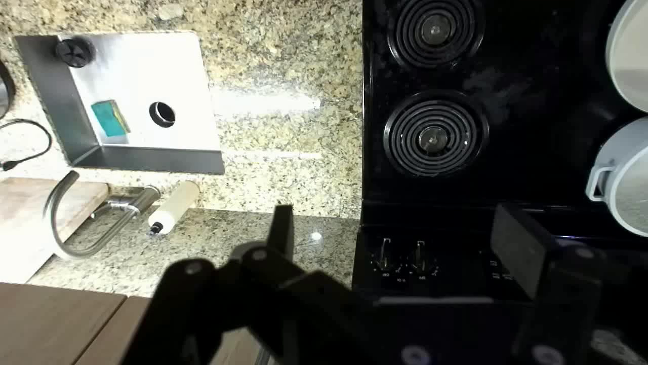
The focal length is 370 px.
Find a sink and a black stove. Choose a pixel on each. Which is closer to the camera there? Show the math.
Sink: at (136, 90), depth ~ 95.0 cm
Black stove: at (507, 102), depth ~ 76.4 cm
Comparison: 76.4 < 95.0
Closer: black stove
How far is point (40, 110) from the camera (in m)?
0.989
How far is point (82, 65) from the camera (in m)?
0.911
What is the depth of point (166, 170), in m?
1.009
